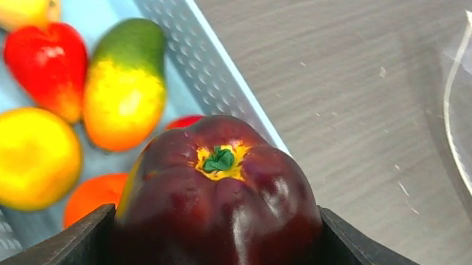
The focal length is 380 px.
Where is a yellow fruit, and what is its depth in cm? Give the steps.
Position in the image: (28, 156)
Edges: (4, 112), (50, 204)
Size in the image = √((50 − 4)² + (204 − 112)²) = 103 px
Actual size ≈ 7.4 cm
Distance = focal length × actual size ÷ size in the image = 380 × 7.4 ÷ 103 = 27.3 cm
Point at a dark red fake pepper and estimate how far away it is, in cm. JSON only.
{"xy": [211, 255], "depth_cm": 9.5}
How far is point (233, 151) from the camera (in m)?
0.111
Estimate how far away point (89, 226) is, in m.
0.118
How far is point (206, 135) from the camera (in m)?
0.115
